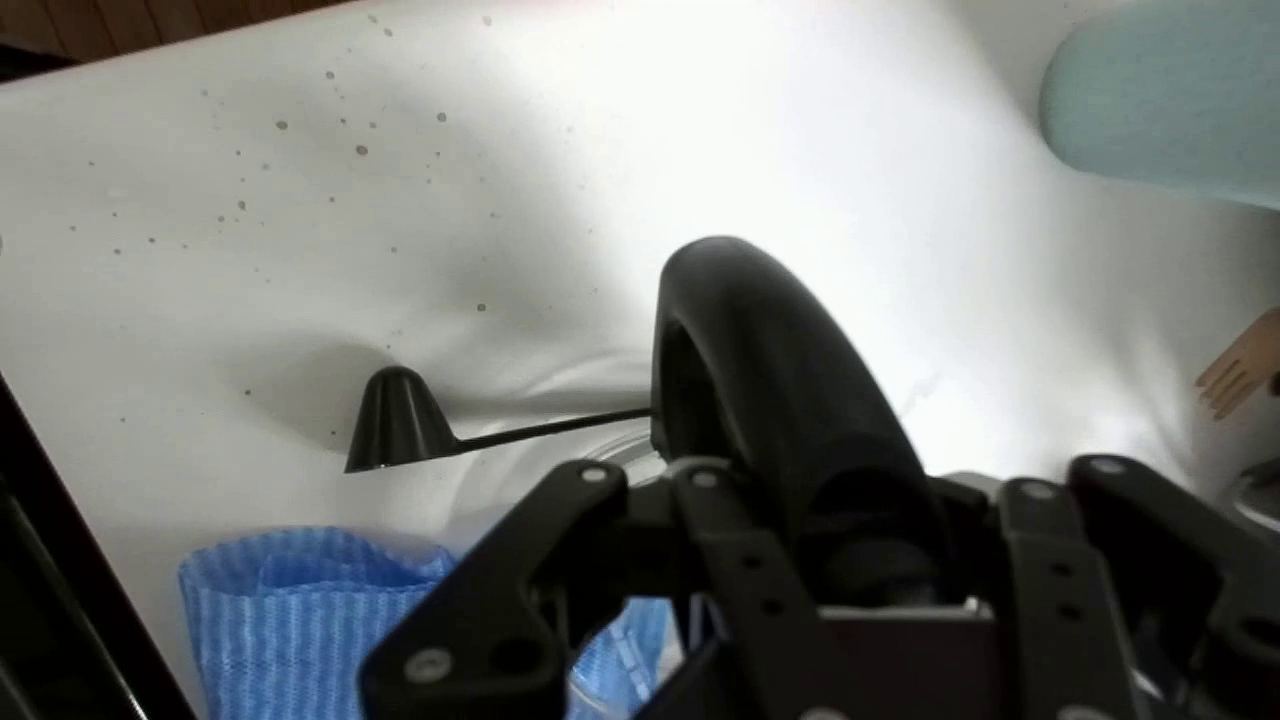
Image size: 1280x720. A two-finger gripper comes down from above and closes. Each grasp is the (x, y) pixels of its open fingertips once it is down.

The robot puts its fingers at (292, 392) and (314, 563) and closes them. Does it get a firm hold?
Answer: No

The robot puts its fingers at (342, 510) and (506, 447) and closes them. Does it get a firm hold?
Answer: No

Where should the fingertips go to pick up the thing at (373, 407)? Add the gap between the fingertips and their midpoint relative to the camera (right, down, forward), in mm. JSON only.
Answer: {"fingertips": [[273, 425], [540, 418]], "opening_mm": 82, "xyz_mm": [-75, 18, 235]}

